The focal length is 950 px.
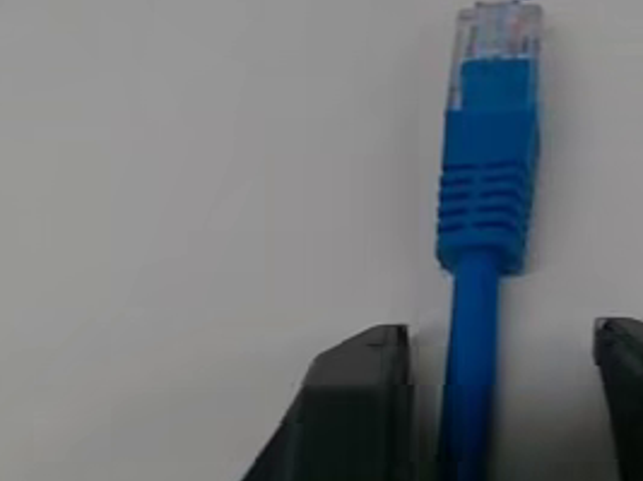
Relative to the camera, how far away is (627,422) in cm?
7.9

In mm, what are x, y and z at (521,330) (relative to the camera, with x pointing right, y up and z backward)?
(22, -10, -104)

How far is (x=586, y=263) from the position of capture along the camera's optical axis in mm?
107

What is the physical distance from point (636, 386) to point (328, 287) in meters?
0.042

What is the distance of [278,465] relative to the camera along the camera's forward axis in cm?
7.3

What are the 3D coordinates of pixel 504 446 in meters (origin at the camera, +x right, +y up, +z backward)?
(0.019, -0.021, -0.096)

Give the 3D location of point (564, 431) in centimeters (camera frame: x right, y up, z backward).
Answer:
(2.5, -2.0, -9.6)

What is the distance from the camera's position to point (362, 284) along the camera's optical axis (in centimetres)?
11.1

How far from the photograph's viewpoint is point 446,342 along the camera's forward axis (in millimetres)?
104

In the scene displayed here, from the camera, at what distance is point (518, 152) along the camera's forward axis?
10.2 centimetres

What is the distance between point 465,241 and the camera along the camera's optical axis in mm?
102

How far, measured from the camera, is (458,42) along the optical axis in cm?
11.7

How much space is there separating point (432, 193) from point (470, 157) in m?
0.013

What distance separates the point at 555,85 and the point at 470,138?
0.078ft

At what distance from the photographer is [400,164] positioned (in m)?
0.119
